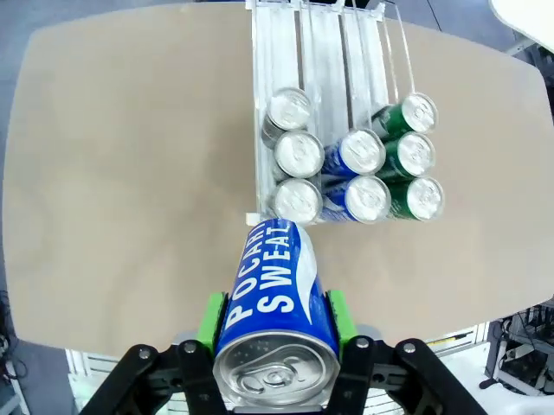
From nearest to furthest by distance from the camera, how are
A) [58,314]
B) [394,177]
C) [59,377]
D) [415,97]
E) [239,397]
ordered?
1. [239,397]
2. [415,97]
3. [394,177]
4. [58,314]
5. [59,377]

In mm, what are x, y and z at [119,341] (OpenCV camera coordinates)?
(-253, 211, 424)

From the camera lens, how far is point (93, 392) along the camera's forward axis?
52.2 cm

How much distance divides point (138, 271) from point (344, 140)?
1.130 ft

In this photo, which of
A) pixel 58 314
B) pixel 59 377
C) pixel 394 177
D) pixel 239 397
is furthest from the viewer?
pixel 59 377

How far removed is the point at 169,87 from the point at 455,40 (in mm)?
559

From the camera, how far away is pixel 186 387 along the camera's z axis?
0.08 m

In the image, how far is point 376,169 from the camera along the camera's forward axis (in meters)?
0.33

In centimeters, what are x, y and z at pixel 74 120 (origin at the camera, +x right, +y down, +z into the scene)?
(-33.0, -14.4, 41.5)

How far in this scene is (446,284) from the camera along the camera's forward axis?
0.49m

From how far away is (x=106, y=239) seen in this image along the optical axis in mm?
424

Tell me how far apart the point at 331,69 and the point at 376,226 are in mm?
259

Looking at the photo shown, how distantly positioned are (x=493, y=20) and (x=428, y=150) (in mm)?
2268

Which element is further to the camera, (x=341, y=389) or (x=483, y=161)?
(x=483, y=161)

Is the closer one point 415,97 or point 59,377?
point 415,97

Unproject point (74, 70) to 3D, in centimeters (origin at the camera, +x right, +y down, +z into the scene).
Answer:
(-34.7, -23.7, 41.2)

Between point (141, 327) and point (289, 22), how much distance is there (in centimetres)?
54.3

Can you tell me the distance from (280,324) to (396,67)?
518 mm

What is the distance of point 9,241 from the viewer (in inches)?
15.64

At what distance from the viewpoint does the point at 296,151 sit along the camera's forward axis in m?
0.33

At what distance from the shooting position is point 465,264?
0.50 metres

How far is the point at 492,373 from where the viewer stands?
1514 mm

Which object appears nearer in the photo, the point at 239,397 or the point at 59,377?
the point at 239,397
